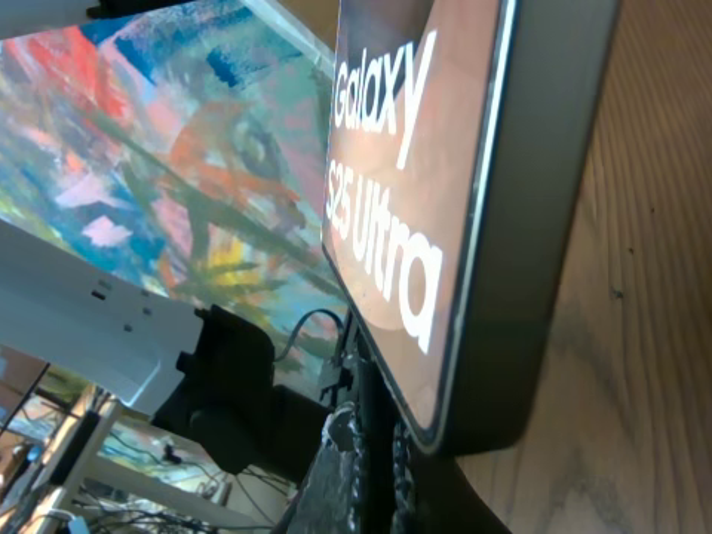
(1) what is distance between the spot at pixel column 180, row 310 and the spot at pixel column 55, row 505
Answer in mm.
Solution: 1141
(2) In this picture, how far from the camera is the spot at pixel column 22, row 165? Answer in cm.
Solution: 109.6
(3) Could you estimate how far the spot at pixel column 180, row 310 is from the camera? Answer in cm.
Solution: 33.3
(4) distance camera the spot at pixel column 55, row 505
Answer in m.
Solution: 1.148
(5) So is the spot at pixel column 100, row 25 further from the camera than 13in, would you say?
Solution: yes
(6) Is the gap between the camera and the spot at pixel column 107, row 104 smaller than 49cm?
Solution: no
